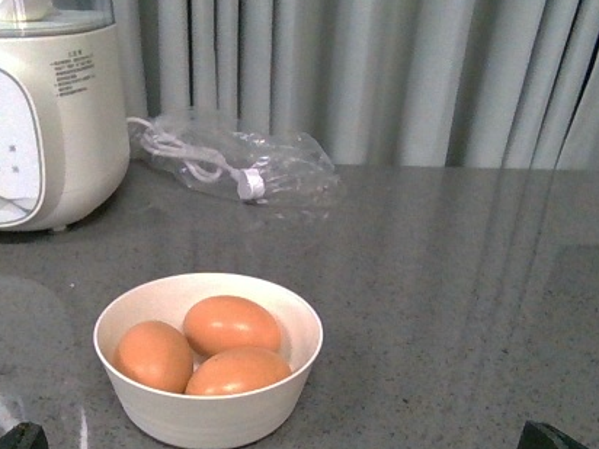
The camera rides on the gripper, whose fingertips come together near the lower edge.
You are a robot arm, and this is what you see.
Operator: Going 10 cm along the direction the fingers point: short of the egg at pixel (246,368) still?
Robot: Yep
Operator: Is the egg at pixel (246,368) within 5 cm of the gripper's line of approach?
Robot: Nope
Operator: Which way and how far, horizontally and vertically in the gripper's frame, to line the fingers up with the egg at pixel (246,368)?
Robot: 0.2 cm right and 9.3 cm down
